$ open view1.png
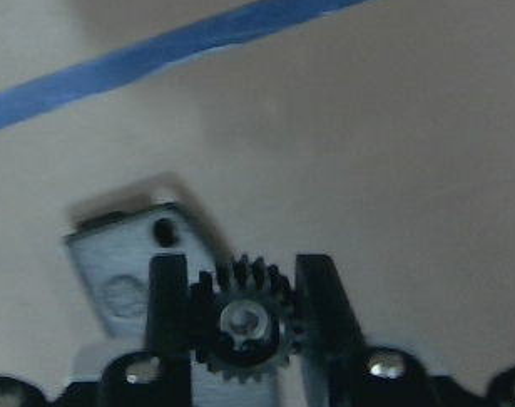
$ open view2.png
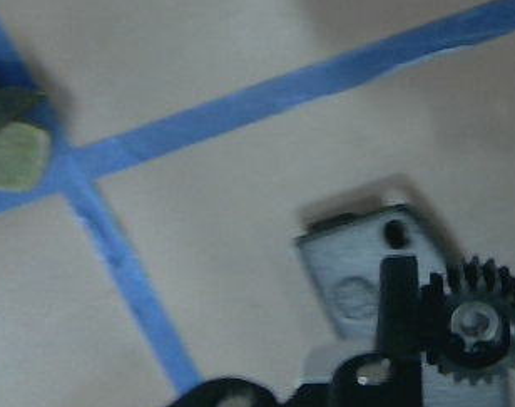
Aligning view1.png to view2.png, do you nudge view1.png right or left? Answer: right
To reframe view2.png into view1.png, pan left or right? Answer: right
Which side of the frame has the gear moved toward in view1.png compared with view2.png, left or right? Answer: left
